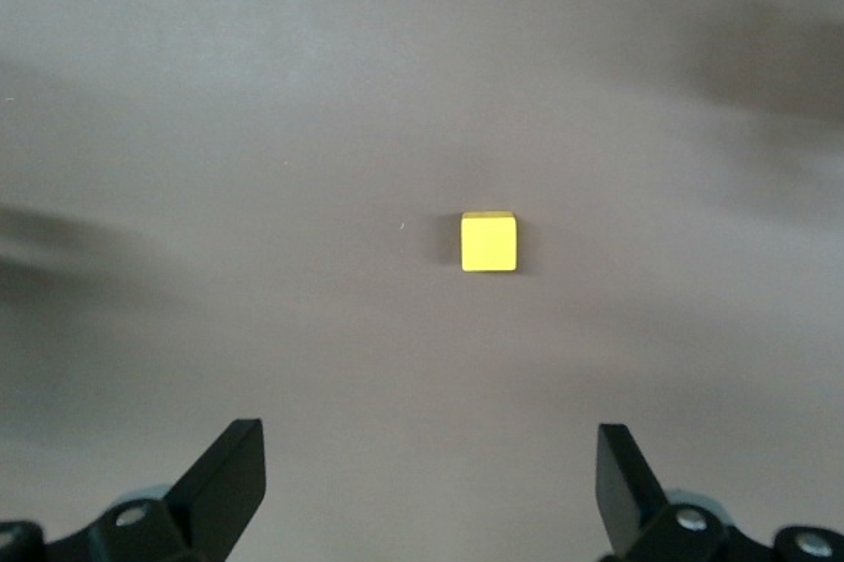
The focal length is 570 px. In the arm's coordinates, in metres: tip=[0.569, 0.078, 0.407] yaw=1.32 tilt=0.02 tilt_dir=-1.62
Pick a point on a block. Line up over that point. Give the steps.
Block: pixel (488, 242)
Spot straight below the gripper: (466, 249)
Error right in the image ≈ 0.020 m
Error up in the image ≈ 0.006 m
Image right, in the arm's axes = (cos(yaw), sin(yaw)) = (cos(1.32), sin(1.32)) = (0.248, 0.969)
Image up, in the arm's axes = (-sin(yaw), cos(yaw)) = (-0.969, 0.248)
Move = error right * image right + error up * image up = 0.020 * (0.248, 0.969) + 0.006 * (-0.969, 0.248) = (-0.001, 0.021) m
Target = tip + move = (0.569, 0.078) + (-0.001, 0.021) = (0.568, 0.099) m
Length of the move = sqrt((-0.001)^2 + 0.021^2) = 0.021 m
Lined up already (within 0.02 m)? 0.021 >= 0.02, so no
